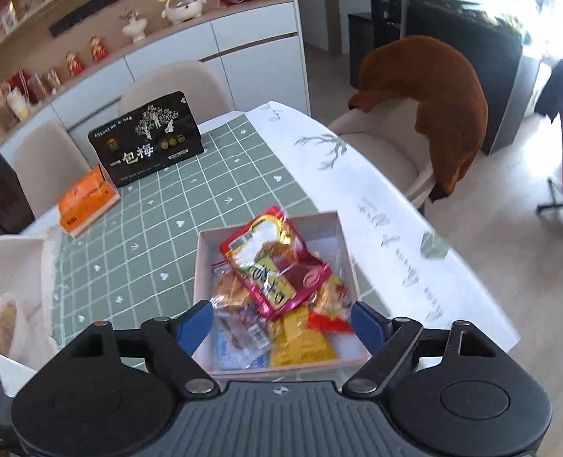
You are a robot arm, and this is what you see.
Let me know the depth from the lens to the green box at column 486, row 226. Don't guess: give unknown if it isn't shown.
unknown

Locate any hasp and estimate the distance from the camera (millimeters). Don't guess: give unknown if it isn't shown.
unknown

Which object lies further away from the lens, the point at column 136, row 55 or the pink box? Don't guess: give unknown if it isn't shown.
The point at column 136, row 55

